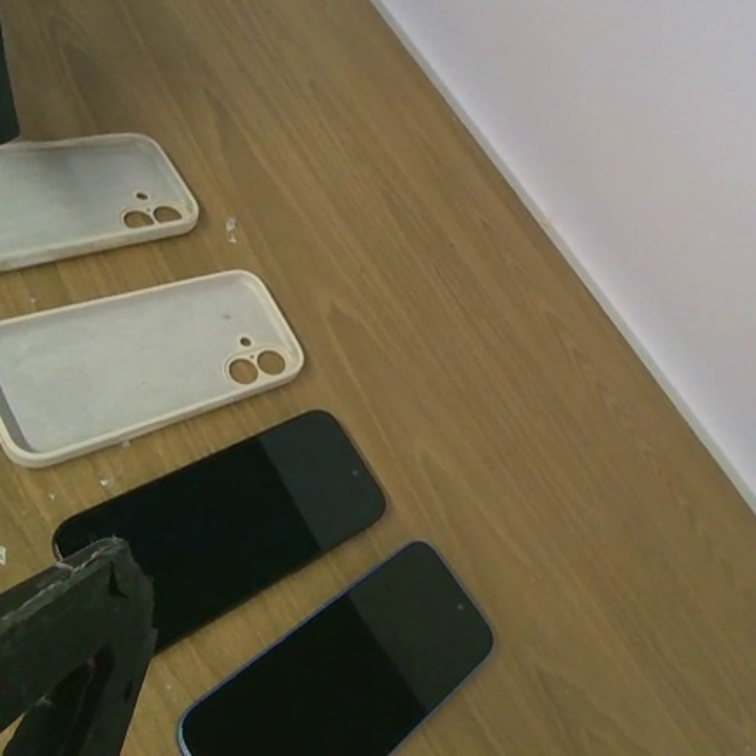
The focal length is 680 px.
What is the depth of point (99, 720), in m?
0.082
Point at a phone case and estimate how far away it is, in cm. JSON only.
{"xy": [73, 381], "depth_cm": 32.9}
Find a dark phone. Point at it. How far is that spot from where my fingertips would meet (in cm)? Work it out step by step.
Where the fingertips would meet: pixel (472, 575), depth ≈ 9.6 cm
Dark phone: pixel (247, 513), depth ≈ 33.1 cm
Forward = object depth - fingertip depth = 33.1 - 9.6 = 23.5 cm
Right of the fingertips ≈ -10.8 cm
Down from the fingertips ≈ 5.1 cm
Total distance = √(forward² + right² + down²) = √(23.5² + (-10.8)² + 5.1²) = 26.4 cm
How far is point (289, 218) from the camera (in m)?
0.455
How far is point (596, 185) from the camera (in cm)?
57.6
